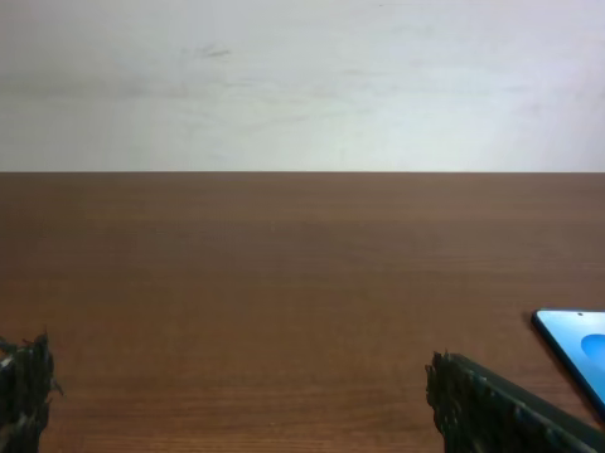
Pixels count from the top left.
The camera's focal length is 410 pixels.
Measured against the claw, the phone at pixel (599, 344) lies right.
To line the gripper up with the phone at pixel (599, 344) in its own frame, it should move 27.2 cm to the right and 14.8 cm down.
